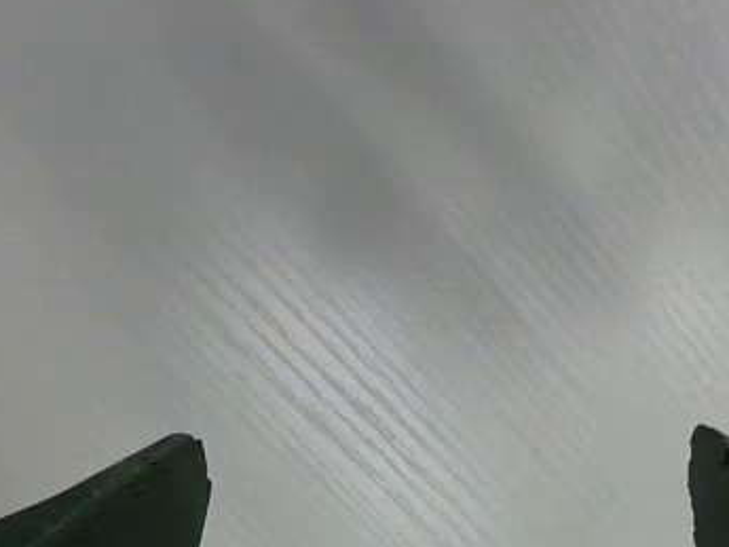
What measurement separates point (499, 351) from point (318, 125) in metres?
0.07

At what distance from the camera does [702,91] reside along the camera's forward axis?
0.560 feet

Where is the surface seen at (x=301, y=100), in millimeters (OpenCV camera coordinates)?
(-13, -37, 183)

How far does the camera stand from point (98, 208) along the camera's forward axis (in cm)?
19.7

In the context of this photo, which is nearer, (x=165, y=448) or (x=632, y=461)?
(x=165, y=448)

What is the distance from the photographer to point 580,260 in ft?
0.61

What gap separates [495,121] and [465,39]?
1.8 centimetres

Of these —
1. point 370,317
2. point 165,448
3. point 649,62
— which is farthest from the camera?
point 370,317

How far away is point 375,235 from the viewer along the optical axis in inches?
7.51

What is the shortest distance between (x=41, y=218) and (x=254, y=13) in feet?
0.23

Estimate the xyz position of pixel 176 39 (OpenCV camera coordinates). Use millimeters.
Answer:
(-39, -49, 182)

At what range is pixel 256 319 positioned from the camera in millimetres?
201

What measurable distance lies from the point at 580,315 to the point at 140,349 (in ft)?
0.35

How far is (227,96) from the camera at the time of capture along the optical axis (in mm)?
185

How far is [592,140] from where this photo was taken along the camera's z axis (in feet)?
0.58

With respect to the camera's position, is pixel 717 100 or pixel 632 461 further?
pixel 632 461

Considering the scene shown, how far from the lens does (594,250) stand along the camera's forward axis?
0.18m

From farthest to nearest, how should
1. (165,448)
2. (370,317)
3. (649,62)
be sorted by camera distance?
(370,317) → (649,62) → (165,448)

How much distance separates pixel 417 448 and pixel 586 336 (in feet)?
0.17

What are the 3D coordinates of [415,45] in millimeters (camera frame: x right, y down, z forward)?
(11, -47, 176)

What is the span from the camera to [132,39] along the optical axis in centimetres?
18.4

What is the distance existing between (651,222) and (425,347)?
60mm
